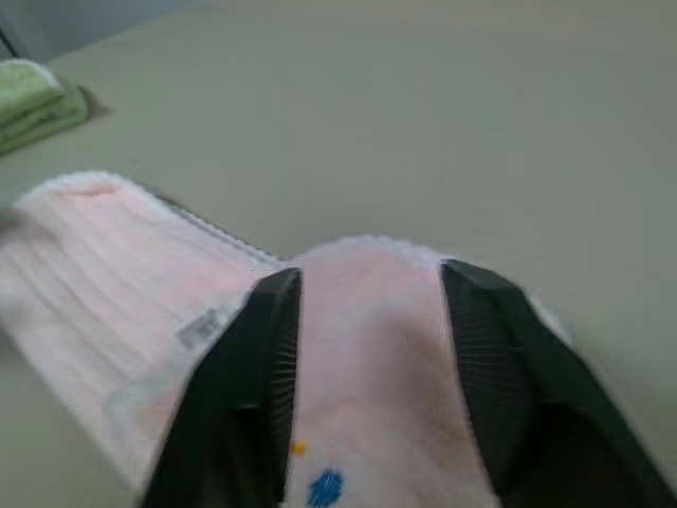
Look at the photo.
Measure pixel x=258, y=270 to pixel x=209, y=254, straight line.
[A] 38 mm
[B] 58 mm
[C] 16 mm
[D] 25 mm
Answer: A
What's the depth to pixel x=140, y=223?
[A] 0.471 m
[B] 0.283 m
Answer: B
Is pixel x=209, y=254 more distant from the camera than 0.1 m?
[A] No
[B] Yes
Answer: B
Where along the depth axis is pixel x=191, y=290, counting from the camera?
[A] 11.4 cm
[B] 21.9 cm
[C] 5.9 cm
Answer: B
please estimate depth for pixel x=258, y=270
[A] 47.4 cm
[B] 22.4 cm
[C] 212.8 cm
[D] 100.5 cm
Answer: B
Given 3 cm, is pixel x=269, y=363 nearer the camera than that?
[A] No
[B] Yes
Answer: A
